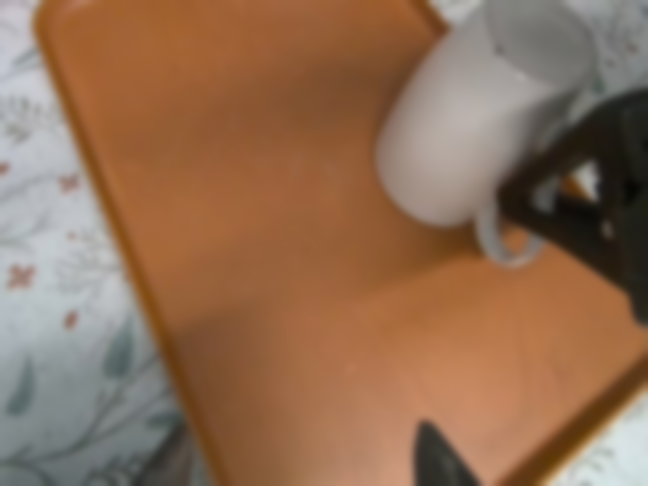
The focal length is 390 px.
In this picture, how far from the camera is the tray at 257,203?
About 23 centimeters
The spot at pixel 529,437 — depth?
About 22 centimeters
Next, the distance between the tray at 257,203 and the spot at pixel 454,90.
About 12 centimeters
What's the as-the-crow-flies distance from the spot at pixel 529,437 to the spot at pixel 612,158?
About 14 centimeters
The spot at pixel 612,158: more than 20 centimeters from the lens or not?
No
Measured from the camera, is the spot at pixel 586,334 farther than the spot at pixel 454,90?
Yes
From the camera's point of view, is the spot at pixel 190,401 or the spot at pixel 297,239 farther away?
The spot at pixel 297,239
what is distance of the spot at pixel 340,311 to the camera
About 22 centimeters
